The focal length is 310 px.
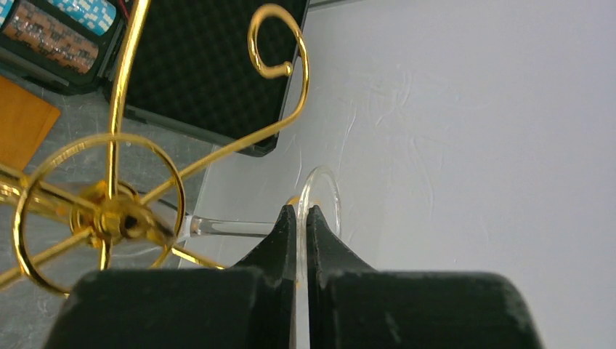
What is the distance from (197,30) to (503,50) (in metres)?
0.425

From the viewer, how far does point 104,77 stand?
0.352m

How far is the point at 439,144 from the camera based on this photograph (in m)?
0.438

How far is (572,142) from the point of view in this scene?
368 mm

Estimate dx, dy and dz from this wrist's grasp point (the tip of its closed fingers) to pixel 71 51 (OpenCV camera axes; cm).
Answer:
(-23.2, -14.0, 16.0)

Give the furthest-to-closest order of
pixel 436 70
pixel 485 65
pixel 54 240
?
pixel 436 70
pixel 485 65
pixel 54 240

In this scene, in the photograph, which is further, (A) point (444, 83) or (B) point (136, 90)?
(A) point (444, 83)

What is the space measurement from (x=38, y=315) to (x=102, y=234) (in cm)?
33.3

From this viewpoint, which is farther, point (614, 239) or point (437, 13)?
point (437, 13)

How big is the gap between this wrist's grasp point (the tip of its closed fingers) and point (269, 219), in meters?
0.384

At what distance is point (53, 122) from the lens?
339 millimetres

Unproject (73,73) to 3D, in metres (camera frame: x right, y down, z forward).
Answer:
(-0.244, -0.106, 0.325)

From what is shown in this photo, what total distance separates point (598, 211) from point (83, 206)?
18.18 inches

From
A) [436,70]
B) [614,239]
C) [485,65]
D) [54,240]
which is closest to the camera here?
[614,239]

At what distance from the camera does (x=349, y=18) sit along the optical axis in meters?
0.583

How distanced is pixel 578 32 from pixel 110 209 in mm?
549

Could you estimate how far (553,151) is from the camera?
1.226ft

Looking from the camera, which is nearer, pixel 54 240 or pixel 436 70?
pixel 54 240

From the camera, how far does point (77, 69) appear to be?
1.057 ft

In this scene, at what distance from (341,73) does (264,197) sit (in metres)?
0.255

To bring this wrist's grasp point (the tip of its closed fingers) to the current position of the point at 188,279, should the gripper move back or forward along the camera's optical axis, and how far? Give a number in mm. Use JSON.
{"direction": "back", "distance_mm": 116}

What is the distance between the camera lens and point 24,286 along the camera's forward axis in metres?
0.342

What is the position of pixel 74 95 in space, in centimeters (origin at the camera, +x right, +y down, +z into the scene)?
(-27.8, -9.6, 37.2)

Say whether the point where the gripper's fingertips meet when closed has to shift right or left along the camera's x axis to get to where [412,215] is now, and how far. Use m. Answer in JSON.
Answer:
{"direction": "right", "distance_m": 0.145}

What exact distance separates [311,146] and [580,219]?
0.363m

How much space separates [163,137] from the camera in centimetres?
48.2

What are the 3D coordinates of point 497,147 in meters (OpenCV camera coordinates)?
(0.247, -0.036, 0.403)
